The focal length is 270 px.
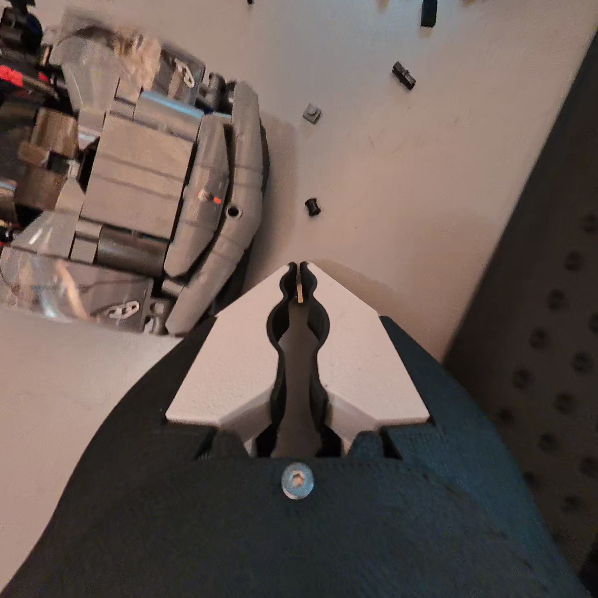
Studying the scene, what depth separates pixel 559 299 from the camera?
0.13m

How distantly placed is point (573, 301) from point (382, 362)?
126 mm

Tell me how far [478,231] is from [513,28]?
126 mm

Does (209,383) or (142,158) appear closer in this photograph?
(209,383)

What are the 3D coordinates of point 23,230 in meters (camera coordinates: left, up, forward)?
(0.112, 0.028, 0.109)

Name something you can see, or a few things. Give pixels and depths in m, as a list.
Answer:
- bare table (396, 181): 0.156 m
- dark perforated board (551, 285): 0.133 m
- grey plate (311, 113): 0.152 m
- black bush (313, 205): 0.148 m
- black pin (403, 75): 0.153 m

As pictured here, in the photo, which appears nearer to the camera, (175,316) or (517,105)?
(175,316)

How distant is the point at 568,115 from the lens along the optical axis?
148mm

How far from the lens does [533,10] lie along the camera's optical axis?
0.521 feet

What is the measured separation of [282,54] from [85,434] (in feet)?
0.80

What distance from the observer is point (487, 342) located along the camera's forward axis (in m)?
0.13

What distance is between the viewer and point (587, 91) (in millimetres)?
144

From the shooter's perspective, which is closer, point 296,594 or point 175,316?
point 296,594

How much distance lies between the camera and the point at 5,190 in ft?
0.35

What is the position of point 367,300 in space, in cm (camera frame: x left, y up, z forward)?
(-3.9, -0.1, 15.3)

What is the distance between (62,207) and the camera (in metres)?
0.10

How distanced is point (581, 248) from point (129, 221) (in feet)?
0.69

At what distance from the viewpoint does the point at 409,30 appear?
0.16m
